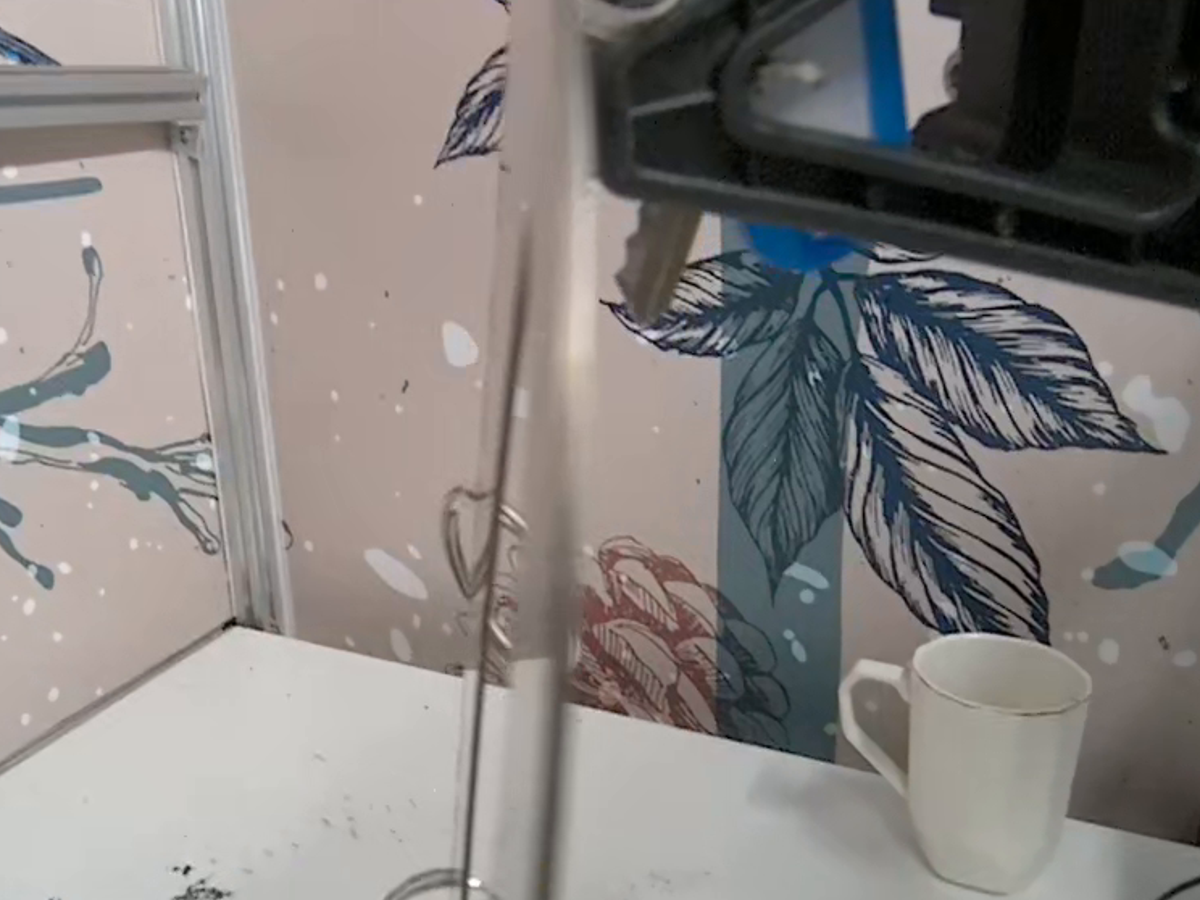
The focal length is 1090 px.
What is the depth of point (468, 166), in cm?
76.8
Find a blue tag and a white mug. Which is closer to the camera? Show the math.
Blue tag: pixel (857, 50), depth ≈ 11.2 cm
White mug: pixel (1018, 755), depth ≈ 54.9 cm
Comparison: 11.2 < 54.9
Closer to the camera: blue tag
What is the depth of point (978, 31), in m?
0.14
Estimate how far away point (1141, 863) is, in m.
0.60
